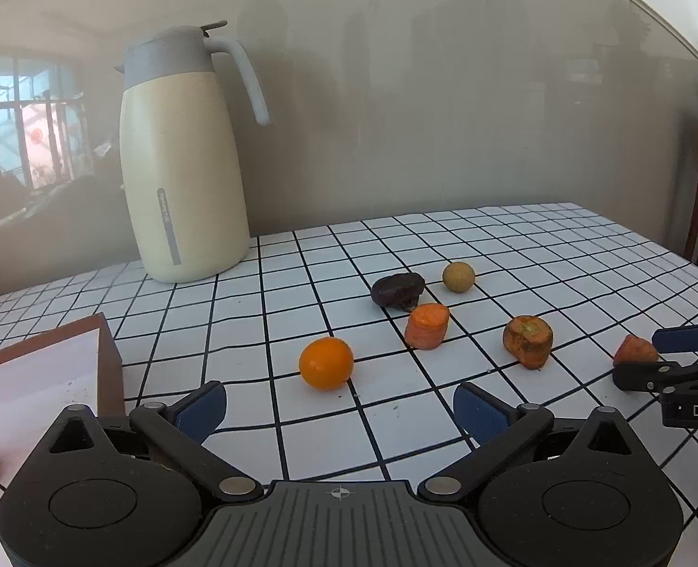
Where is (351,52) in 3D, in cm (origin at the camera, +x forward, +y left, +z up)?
(40.4, -0.5, 31.5)

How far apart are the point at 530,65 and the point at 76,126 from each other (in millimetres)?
715

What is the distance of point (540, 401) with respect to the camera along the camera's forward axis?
7.07 inches

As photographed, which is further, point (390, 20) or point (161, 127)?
point (390, 20)

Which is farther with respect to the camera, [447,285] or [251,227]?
[251,227]

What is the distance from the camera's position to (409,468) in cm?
15.2

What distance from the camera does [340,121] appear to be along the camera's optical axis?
445 millimetres

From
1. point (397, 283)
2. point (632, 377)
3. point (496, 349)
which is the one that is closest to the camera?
point (632, 377)

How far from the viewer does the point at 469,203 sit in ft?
1.784

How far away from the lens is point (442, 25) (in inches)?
16.01

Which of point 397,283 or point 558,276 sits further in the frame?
point 558,276

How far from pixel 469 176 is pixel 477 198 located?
0.140 feet

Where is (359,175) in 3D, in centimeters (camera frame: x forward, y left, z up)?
(48.5, -1.5, 15.3)

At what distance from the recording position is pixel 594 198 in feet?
1.992

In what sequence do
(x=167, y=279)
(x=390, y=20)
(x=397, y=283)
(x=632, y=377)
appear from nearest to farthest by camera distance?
(x=632, y=377) < (x=397, y=283) < (x=167, y=279) < (x=390, y=20)

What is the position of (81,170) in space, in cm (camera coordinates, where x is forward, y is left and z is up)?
(37.1, 37.6, 16.6)

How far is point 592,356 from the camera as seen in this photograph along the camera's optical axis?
8.12 inches

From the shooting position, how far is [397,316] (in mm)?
273

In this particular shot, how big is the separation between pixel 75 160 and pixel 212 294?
1.048 ft

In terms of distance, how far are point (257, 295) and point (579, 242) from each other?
0.403 m

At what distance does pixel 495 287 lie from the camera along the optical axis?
30.4 centimetres

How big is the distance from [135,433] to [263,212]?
42.6cm

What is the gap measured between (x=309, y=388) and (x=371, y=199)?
13.97 inches
